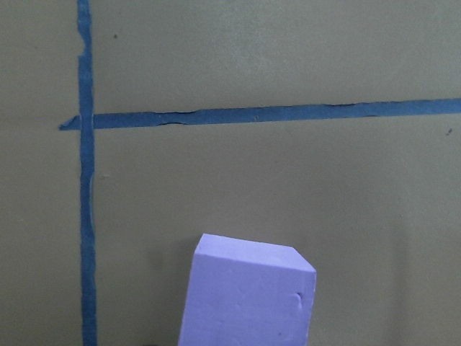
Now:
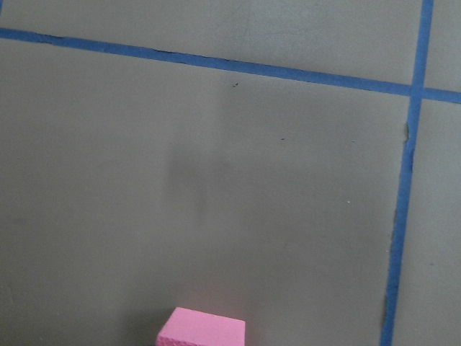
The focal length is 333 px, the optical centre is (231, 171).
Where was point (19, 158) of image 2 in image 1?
[176, 293]
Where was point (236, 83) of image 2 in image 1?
[450, 130]
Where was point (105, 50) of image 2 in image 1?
[259, 119]
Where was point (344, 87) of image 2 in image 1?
out of view
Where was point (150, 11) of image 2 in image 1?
[308, 53]
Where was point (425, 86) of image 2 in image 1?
out of view
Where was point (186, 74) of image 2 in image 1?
[381, 130]
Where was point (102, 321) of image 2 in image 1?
out of view
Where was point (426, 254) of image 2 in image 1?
out of view
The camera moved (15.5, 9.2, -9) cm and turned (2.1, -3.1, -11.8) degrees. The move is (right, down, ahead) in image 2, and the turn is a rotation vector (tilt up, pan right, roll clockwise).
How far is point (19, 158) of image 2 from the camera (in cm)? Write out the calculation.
In image 1: (176, 293)
Lens distortion: small
Corrected for the turn = (176, 293) rotated by (-2.1, 3.1, 11.8) degrees = (169, 294)
Parallax in x = 169 − 19 = 150 px
Pixels from centre = 169 − 231 = -62 px
Depth = (focal length × move right − pixels from centre × move ahead) / parallax = (333 × 15.5 − (-62) × (-9)) / 150 = (5161.5 − 558) / 150 = 4603.5 / 150 = 30.7 cm
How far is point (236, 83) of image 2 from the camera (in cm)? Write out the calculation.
In image 1: (450, 130)
Lens distortion: small
Corrected for the turn = (450, 130) rotated by (-2.1, 3.1, 11.8) degrees = (479, 190)
Parallax in x = 479 − 236 = 243 px
Pixels from centre = 479 − 231 = 248 px
Depth = (focal length × move right − pixels from centre × move ahead) / parallax = (333 × 15.5 − 248 × (-9)) / 243 = (5161.5 − (-2232)) / 243 = 7393.5 / 243 = 30.4 cm
